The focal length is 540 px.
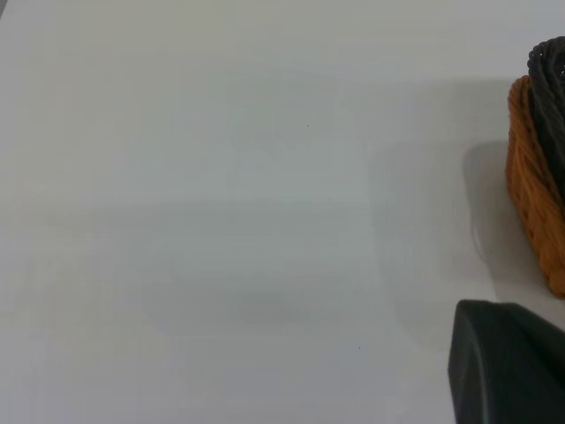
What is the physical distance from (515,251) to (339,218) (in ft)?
0.488

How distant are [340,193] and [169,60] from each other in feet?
0.764

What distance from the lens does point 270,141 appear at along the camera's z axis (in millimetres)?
508

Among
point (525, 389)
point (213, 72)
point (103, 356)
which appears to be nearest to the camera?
point (525, 389)

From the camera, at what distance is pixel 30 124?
0.508 m

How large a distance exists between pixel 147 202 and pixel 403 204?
0.729 ft

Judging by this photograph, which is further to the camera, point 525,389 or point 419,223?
point 419,223

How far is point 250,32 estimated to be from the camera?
58.6cm

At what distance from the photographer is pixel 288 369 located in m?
0.395

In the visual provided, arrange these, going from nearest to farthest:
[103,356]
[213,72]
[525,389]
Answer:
[525,389]
[103,356]
[213,72]

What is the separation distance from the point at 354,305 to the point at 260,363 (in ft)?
0.282

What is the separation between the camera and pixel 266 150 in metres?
0.502

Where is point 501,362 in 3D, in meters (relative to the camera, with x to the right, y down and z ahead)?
(0.039, 0.026, 0.100)

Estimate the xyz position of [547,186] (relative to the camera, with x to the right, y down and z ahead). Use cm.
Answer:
(19.2, -2.4, 40.5)

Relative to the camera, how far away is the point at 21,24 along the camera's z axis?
1.901 ft

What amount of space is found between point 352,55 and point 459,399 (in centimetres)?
52.8

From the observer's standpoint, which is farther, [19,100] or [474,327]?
[19,100]

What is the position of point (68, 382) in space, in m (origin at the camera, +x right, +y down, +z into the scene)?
(-0.155, 0.115, 0.385)

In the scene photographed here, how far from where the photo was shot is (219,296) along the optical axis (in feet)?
1.389

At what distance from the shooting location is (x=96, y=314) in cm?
41.2

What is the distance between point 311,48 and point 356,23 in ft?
0.211

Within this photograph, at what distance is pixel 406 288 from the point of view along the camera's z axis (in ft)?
1.424

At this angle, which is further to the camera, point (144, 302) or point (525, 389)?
point (144, 302)
